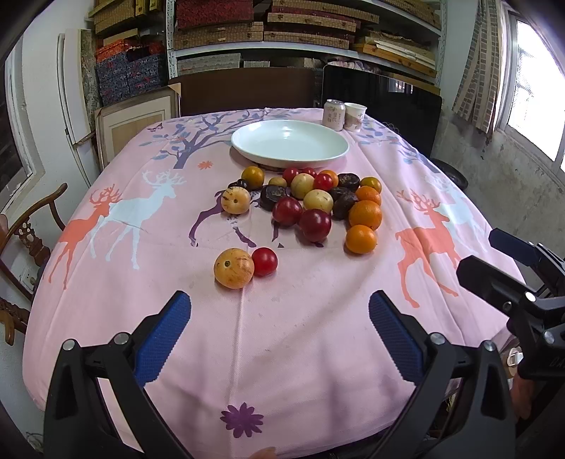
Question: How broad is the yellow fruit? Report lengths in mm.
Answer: 43 mm

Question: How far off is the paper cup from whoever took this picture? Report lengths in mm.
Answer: 560 mm

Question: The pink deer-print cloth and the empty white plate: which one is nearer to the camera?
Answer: the pink deer-print cloth

